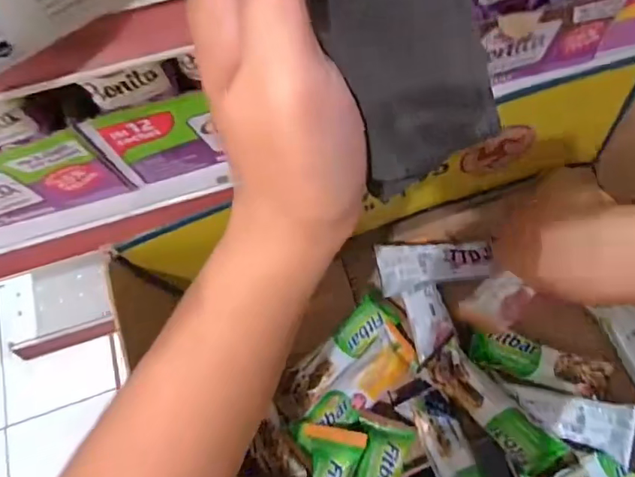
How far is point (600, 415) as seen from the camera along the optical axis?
396 millimetres

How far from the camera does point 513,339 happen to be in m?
0.434

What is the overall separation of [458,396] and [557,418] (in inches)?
3.30

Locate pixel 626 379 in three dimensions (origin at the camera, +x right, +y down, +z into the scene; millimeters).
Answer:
(272, 123, 419)

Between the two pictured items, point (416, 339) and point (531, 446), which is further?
point (416, 339)

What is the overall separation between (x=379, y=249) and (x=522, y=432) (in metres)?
0.193

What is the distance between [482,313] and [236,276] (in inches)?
9.99

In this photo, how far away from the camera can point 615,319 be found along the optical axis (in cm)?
42.6

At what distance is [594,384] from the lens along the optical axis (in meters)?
0.409

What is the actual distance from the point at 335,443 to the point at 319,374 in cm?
6.3

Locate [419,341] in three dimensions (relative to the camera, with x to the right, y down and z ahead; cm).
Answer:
(9.7, 9.4, 45.8)

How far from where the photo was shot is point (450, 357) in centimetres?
41.8

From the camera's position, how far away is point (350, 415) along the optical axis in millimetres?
432

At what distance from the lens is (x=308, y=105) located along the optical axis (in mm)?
141

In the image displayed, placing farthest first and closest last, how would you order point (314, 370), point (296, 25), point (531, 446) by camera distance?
1. point (314, 370)
2. point (531, 446)
3. point (296, 25)

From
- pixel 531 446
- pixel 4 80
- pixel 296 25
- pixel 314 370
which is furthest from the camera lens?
pixel 314 370

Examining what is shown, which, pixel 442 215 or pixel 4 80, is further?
pixel 442 215

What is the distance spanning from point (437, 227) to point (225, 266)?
1.138 ft

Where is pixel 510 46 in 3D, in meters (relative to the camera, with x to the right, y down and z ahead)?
(0.160, -0.157, 0.390)

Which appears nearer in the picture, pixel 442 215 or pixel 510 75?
pixel 510 75

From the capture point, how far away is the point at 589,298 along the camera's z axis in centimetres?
28.5

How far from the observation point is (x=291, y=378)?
461 millimetres
